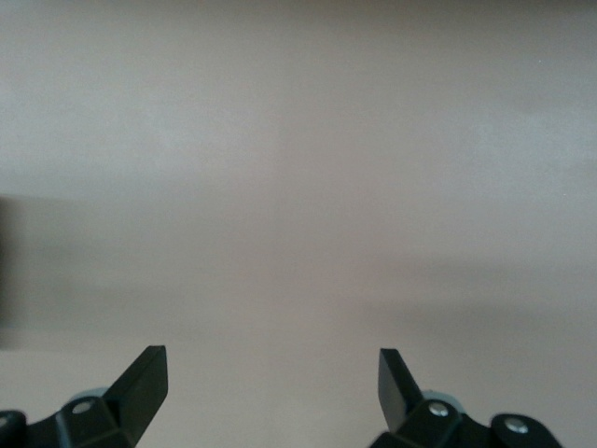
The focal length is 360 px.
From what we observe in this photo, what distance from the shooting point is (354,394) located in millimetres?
567

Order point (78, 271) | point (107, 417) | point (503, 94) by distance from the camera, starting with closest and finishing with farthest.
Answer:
point (107, 417) → point (503, 94) → point (78, 271)

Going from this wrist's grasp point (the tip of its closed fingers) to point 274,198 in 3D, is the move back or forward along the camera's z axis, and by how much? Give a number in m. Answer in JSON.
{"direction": "forward", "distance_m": 0.376}

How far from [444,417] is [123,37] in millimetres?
614

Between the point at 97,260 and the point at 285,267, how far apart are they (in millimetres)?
298

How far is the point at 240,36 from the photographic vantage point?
516 mm

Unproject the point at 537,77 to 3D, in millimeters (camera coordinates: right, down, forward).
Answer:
(333, -209, 502)

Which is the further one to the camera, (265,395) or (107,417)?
(265,395)

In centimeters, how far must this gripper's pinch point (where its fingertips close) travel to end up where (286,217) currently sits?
38.5

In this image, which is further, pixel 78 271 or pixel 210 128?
pixel 78 271

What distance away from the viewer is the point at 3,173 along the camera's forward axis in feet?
1.824

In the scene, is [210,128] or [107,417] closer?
[107,417]

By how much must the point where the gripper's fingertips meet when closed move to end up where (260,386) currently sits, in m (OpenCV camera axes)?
(-0.053, 0.198, 0.411)

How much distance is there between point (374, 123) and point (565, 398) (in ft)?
1.679

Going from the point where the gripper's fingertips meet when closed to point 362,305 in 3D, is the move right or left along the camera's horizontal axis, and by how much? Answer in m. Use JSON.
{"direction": "right", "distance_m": 0.105}

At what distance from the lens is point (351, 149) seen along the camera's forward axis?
0.527m

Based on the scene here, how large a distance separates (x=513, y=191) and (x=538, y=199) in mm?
38

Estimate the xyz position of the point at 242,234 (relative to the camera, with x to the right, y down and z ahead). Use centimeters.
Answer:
(-8.9, 1.4, 54.9)

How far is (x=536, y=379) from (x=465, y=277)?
0.197 m

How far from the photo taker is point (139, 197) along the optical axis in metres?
0.550

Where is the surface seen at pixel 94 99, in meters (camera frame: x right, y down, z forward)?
(-0.309, -0.189, 0.536)

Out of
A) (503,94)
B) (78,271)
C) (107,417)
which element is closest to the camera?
(107,417)

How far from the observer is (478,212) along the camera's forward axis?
0.528m

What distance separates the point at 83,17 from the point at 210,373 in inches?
22.51

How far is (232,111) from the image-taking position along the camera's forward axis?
528mm

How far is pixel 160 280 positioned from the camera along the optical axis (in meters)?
0.563

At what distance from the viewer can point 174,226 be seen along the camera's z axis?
21.75 inches
